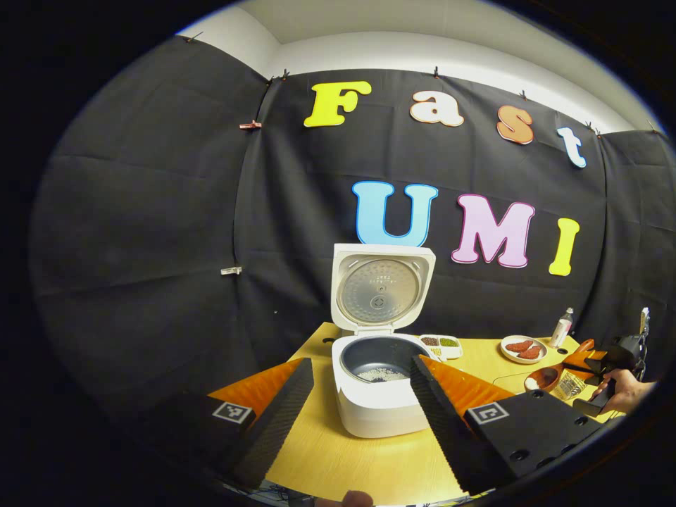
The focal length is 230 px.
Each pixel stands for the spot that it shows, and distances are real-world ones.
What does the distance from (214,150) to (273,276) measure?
0.666 metres

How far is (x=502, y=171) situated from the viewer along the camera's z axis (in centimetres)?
66.2

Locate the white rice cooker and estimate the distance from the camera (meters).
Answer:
[377,408], 0.254 meters

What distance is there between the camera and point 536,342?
55.3 centimetres

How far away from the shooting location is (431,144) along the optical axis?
73.9 centimetres

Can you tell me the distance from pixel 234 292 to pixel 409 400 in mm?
865

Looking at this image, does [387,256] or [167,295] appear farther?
[167,295]

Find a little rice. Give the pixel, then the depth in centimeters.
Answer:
(379, 374), 48.8 centimeters

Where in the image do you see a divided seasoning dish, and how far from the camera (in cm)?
(441, 344), 68.2 cm

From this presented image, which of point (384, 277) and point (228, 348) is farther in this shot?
point (228, 348)

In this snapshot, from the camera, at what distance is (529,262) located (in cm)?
66.5

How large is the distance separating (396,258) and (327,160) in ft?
1.951

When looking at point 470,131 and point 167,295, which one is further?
point 470,131

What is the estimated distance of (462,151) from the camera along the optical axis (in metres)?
0.708

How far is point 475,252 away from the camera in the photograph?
0.745 meters

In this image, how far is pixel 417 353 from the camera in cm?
46.4

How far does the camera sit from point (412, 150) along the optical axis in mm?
761

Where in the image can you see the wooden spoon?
(546, 377)

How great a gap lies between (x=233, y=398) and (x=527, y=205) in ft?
3.368

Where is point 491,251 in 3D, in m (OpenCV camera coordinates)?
(0.589, -0.014, 0.720)

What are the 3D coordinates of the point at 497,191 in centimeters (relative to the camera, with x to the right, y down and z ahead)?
(61.3, -28.1, 68.5)
